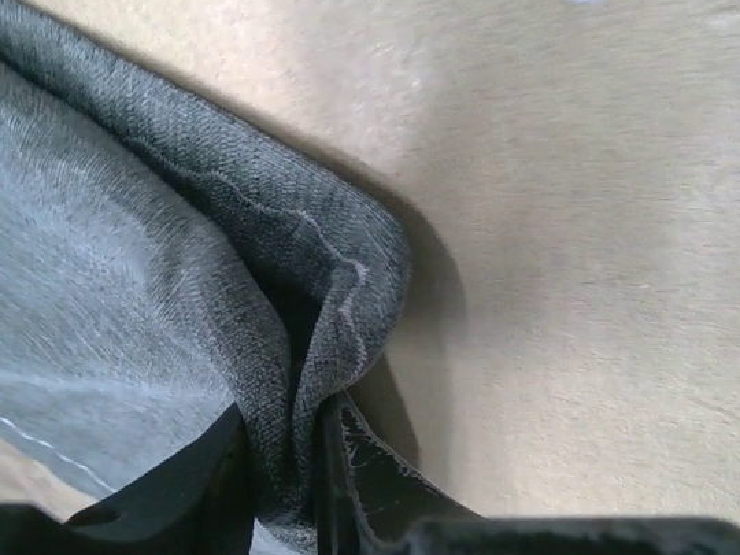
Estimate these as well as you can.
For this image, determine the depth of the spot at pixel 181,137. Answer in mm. 137 millimetres
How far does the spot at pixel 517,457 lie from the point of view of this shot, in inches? 6.6 inches
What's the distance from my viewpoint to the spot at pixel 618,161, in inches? 4.3 inches
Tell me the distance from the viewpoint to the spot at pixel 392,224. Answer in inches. 5.1 inches
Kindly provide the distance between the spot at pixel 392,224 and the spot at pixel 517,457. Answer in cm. 8.2 centimetres
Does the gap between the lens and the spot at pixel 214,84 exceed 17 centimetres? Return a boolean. false
